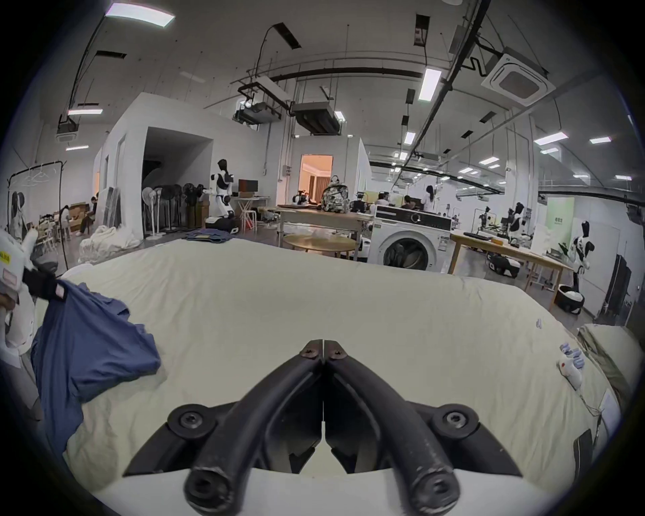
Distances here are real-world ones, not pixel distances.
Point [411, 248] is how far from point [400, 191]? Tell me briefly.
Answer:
Best guess: 22.7 feet.
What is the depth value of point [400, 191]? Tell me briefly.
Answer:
Its depth is about 23.8 feet.
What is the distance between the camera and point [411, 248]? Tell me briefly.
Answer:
4.7 feet.
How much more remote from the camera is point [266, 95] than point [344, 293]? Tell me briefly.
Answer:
Just about 11.6 feet.
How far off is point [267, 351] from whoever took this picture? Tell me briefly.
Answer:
1.1 feet or so.
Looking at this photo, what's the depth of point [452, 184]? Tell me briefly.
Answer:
Looks like 20.3 feet.
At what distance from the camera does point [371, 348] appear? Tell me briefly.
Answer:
Approximately 1.2 feet.
